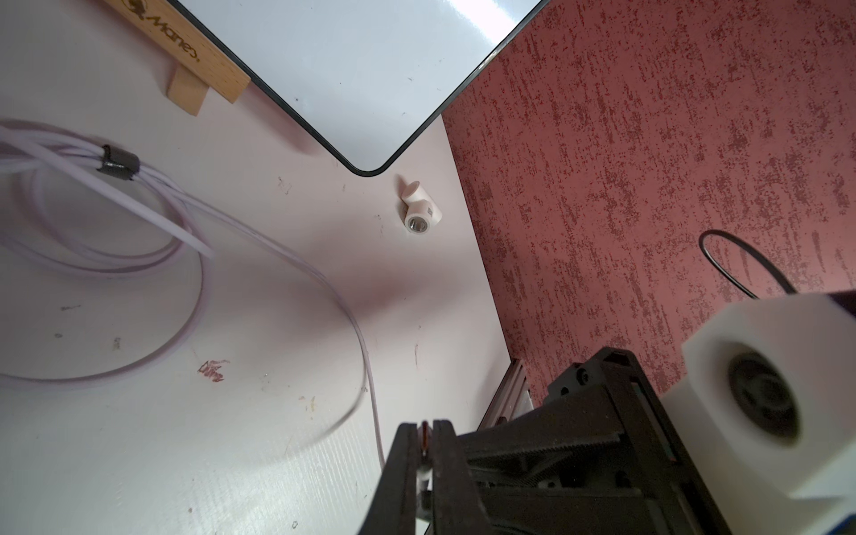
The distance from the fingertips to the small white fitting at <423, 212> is 35.1 centimeters.
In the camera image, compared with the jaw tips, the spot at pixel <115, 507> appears lower.
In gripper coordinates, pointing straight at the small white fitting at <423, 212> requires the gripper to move down.
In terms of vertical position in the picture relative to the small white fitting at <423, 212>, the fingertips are further down.
